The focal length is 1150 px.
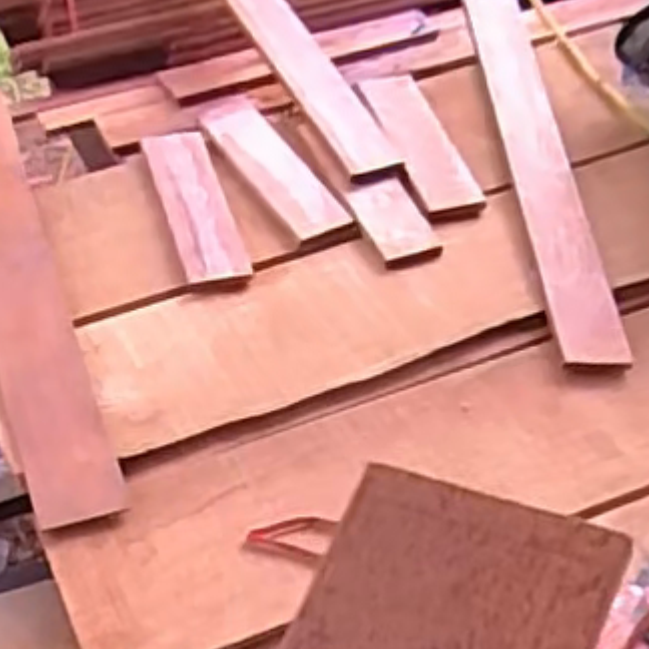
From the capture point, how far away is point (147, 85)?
144.0cm

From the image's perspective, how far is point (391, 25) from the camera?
5.132 feet

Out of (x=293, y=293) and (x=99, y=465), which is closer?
(x=99, y=465)

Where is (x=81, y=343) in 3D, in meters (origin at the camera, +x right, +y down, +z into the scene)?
(-0.226, 0.017, 1.056)

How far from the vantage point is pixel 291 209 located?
3.971ft

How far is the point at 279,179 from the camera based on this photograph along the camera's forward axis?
4.005 ft

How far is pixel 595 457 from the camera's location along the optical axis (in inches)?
40.22

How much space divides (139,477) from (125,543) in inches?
2.74

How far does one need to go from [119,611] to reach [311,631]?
627mm

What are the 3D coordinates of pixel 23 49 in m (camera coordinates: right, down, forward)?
(-0.366, -0.330, 1.413)

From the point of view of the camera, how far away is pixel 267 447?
100.4 centimetres

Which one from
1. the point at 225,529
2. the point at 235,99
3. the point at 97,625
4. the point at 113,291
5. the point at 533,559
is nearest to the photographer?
the point at 533,559

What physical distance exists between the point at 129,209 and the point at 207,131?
12.8cm

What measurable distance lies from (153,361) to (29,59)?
0.562 meters

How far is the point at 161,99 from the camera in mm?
1427

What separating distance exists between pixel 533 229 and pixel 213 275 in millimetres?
328

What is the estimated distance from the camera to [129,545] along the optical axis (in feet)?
2.989

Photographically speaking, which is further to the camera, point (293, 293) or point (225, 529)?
point (293, 293)

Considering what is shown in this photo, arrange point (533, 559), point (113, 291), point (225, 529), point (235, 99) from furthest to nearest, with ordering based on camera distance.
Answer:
point (235, 99), point (113, 291), point (225, 529), point (533, 559)

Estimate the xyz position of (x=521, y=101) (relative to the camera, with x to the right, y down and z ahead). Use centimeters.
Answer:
(20.6, -23.4, 132.7)

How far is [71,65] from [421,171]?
483 millimetres

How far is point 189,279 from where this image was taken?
43.93 inches

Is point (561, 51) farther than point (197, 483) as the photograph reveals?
Yes
